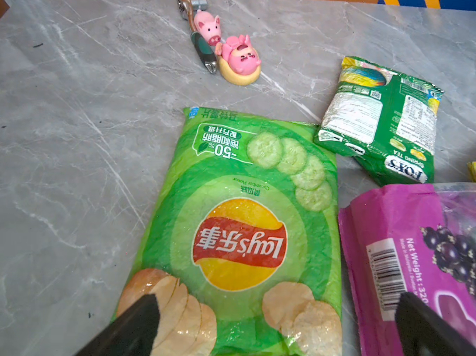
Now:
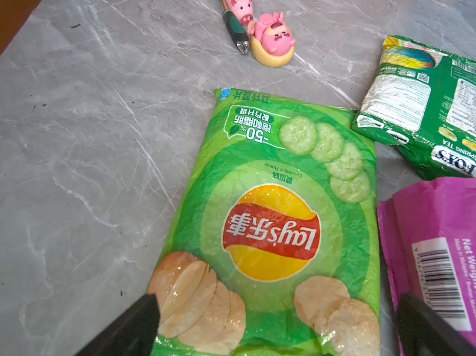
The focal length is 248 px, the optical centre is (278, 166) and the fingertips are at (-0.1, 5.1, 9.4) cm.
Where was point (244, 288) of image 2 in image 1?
[215, 299]
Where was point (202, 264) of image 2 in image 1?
[172, 279]
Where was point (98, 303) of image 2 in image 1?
[64, 327]
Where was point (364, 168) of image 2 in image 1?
[326, 178]
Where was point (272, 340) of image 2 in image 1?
[243, 347]
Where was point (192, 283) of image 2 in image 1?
[163, 299]
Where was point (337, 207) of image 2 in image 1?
[302, 216]
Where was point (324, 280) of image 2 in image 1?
[291, 285]
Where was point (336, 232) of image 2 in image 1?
[302, 239]
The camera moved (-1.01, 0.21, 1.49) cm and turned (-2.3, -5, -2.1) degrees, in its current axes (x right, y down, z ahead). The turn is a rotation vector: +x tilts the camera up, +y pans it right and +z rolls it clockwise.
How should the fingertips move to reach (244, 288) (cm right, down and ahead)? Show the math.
Match in image 1: (215, 299)
Lens distortion: small
Corrected for the turn = (215, 299) rotated by (2.3, 5, 2.1) degrees = (234, 282)
Disparity in x = 234 - 244 = -10 px
Pixels from centre = 234 - 278 = -44 px
Depth = (focal length * move right - pixels from centre * move ahead) / disparity = (248 * (-1.01) - (-44) * 1.49) / (-10) = (-250.48 - (-65.56)) / (-10) = -184.92 / (-10) = 18.5 cm
Right of the camera ~ -2.5 cm
Down from the camera ~ 8.5 cm
From the fingertips = (right, down, depth) - fingertips = (-2.5, 8.5, 18.5) - (-0.1, 5.1, 9.4) = (-2.4, 3.4, 9.1) cm
Would the fingertips close on that exact spot? no
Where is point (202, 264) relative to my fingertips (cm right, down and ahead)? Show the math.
Match in image 1: (172, 279)
Lens distortion: small
Corrected for the turn = (172, 279) rotated by (2.3, 5, 2.1) degrees = (195, 260)
Disparity in x = 195 - 202 = -7 px, too small to triangulate
Estimated depth ~ 18.5 cm
Right of the camera ~ -5.7 cm
Down from the camera ~ 6.8 cm
From the fingertips = (right, down, depth) - fingertips = (-5.7, 6.8, 18.5) - (-0.1, 5.1, 9.4) = (-5.6, 1.7, 9.1) cm
Would the fingertips close on that exact spot? no
